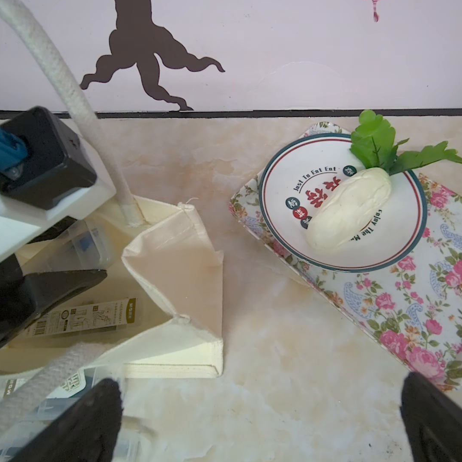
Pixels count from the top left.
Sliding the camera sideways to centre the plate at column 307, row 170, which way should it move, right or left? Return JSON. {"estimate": "right"}
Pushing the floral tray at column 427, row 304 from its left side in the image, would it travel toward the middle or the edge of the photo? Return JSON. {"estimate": "the edge"}
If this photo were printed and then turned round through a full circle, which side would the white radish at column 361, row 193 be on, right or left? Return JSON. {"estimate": "right"}
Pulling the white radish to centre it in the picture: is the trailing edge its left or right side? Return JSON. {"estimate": "right"}
